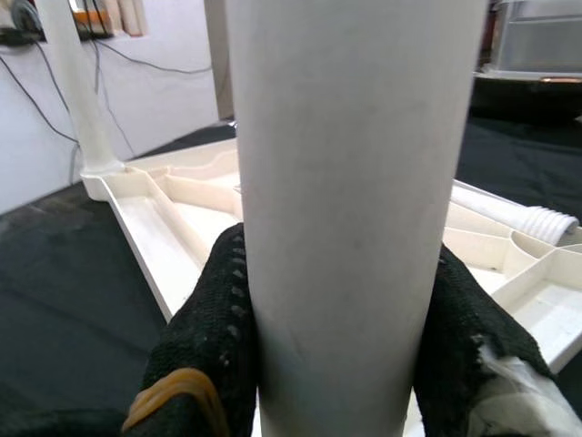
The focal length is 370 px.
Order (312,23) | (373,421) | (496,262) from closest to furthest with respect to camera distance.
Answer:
(312,23) < (373,421) < (496,262)

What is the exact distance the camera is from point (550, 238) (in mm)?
247

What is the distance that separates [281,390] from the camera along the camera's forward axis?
0.068 metres

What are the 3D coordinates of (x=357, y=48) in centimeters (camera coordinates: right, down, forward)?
(0.9, -2.1, 4.7)

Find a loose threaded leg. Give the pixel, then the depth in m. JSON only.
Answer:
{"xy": [518, 213], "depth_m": 0.270}

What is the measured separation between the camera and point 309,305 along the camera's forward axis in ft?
0.188

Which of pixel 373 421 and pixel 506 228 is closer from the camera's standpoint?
pixel 373 421

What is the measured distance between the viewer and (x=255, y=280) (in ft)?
0.204

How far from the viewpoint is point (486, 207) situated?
0.285 metres

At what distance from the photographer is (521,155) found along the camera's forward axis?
43.4cm

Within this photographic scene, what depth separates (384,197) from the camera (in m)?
0.052

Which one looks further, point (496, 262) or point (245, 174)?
point (496, 262)

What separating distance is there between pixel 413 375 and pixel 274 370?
2.7 centimetres

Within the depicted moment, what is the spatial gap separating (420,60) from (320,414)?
62 mm

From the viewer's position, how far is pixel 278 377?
0.067 m

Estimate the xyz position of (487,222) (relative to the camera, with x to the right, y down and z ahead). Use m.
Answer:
(0.148, 0.006, 0.272)

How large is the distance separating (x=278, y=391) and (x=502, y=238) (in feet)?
0.787
